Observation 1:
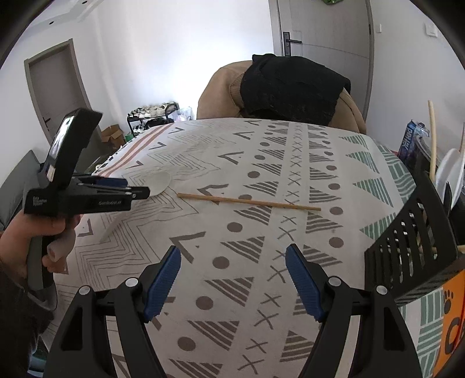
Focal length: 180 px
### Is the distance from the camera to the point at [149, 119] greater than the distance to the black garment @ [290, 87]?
Yes

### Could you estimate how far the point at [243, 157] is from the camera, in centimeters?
From the lens, the point at [243, 157] is about 29.9 centimetres away.

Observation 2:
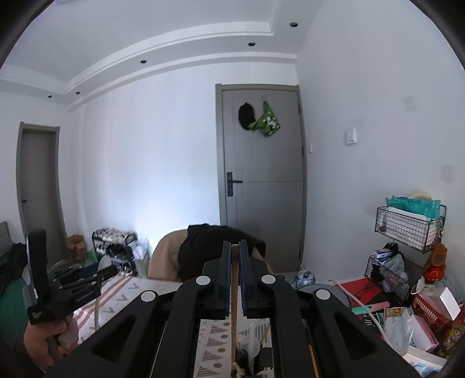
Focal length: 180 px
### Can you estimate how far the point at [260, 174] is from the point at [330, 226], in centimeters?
The 3D distance between the point at [330, 226] and the point at [260, 174] comes to 83.1 centimetres.

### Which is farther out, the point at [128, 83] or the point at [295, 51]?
Comparing how far the point at [128, 83] and the point at [295, 51] are from the camera, the farther is the point at [128, 83].

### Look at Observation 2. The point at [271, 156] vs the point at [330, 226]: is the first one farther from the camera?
Yes

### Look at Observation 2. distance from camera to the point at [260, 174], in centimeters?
The estimated depth of the point at [260, 174] from the camera is 171.3 centimetres.

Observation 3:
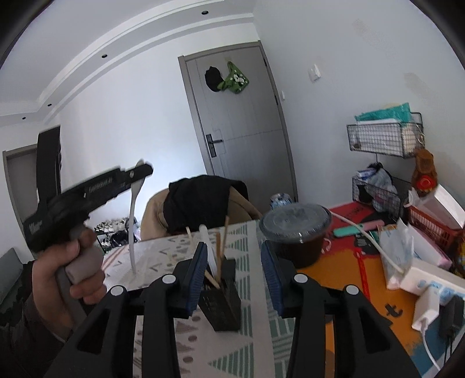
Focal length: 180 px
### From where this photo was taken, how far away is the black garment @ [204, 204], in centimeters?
The estimated depth of the black garment @ [204, 204] from the camera is 68.5 centimetres.

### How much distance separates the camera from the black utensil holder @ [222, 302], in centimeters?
In this image, the depth of the black utensil holder @ [222, 302] is roughly 22.0 centimetres.

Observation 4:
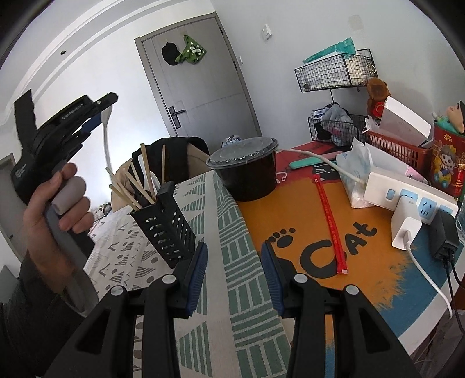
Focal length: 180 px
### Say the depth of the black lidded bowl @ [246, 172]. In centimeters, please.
The black lidded bowl @ [246, 172] lies at roughly 34.8 centimetres from the camera.

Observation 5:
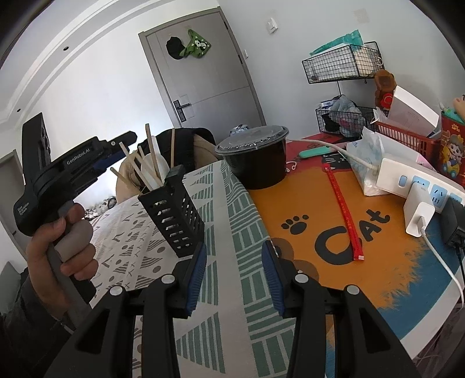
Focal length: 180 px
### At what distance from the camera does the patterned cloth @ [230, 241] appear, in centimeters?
In this image, the depth of the patterned cloth @ [230, 241] is roughly 26.6 centimetres.

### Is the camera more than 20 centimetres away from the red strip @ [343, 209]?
Yes

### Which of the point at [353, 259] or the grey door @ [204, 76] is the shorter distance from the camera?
In this photo, of the point at [353, 259] and the grey door @ [204, 76], the one closer to the camera is the point at [353, 259].

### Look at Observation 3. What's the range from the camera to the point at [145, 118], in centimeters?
The z-distance from the camera to the point at [145, 118] is 157.9 centimetres.

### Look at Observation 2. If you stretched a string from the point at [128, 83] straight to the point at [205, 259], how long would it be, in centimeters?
The point at [128, 83] and the point at [205, 259] are 227.6 centimetres apart.

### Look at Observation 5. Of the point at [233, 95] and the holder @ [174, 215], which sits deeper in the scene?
Of the point at [233, 95] and the holder @ [174, 215], the one with the larger depth is the point at [233, 95].

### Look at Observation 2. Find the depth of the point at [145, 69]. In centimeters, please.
The camera is separated from the point at [145, 69] by 149.5 centimetres.

